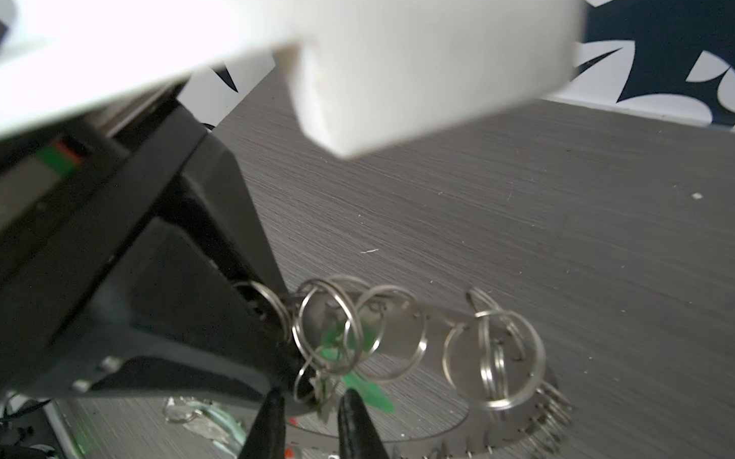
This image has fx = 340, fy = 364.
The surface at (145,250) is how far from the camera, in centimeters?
It's about 6.1 cm away.
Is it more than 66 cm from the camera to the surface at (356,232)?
Nope.
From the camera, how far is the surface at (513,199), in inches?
Approximately 18.1 in.
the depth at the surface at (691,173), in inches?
About 17.6 in from the camera.
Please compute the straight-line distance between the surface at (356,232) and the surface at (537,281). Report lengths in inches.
Approximately 8.4 in.
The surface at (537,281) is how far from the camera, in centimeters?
It's about 40.1 cm away.
